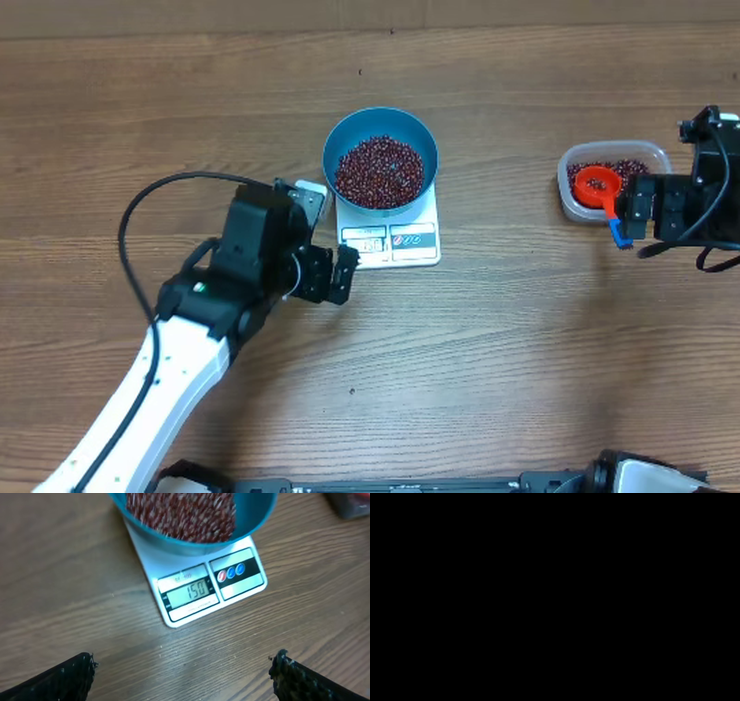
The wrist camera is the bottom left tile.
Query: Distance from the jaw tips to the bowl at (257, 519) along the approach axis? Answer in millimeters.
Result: 129 mm.
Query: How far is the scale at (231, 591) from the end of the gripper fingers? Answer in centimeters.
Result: 16.9 cm.
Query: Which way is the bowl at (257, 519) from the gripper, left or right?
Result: Right.
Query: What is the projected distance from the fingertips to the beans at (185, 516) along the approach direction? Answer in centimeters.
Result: 15.9 cm.
